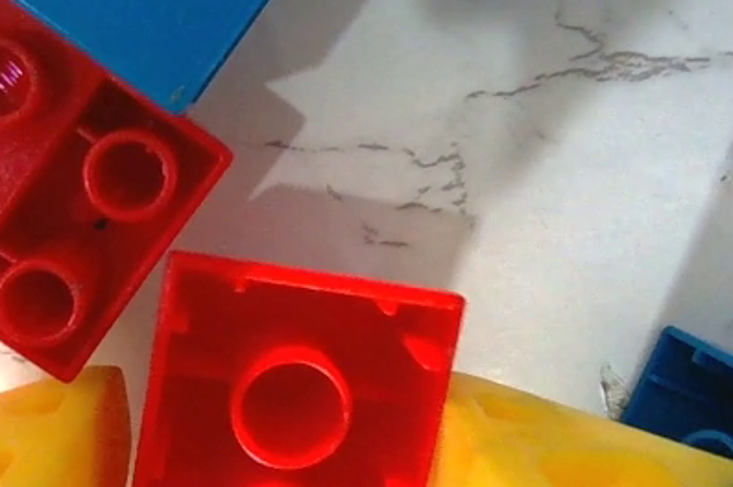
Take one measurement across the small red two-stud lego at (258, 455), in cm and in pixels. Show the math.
Actual span ~ 3.2 cm
Endpoints: (140, 437), (427, 482)
Span in the image = sqrt((427 - 140)**2 + (482 - 437)**2) = 291 px
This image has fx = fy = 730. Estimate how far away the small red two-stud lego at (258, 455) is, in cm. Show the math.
Depth = focal length * actual span / span in the image = 730 * 3.2 / 291 = 8.0 cm
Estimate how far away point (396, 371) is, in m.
0.082
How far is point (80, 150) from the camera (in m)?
0.078
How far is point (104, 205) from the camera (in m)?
0.073
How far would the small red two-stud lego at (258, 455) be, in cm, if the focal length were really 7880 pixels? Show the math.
Depth = focal length * actual span / span in the image = 7880 * 3.2 / 291 = 86.7 cm
